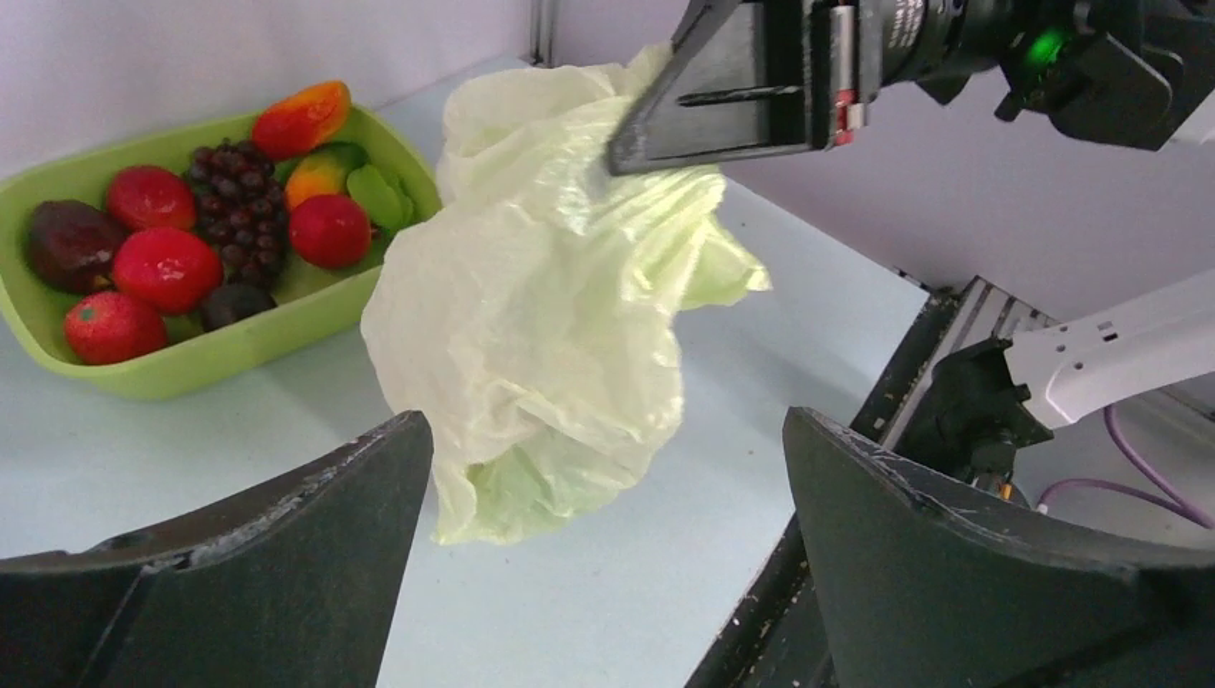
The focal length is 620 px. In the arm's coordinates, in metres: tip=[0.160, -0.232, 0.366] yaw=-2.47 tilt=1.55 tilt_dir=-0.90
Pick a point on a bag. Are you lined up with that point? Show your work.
Bag: at (545, 317)
Where the gripper would land if it went straight down: below the picture
Error right in the picture ≈ -0.016 m
Error up in the picture ≈ 0.074 m
Picture right, in the arm's axes = (cos(yaw), sin(yaw)) = (cos(-2.47), sin(-2.47)) = (-0.783, -0.622)
Picture up, in the arm's axes = (-sin(yaw), cos(yaw)) = (0.622, -0.783)
Move = error right · picture right + error up · picture up = -0.016 · (-0.783, -0.622) + 0.074 · (0.622, -0.783) = (0.059, -0.048) m
New position = tip + move = (0.160, -0.232) + (0.059, -0.048) = (0.219, -0.280) m
Distance to move = √(0.059² + (-0.048)²) = 0.076 m
Lined up (within 0.02 m)? 0.076 ≥ 0.02, so no
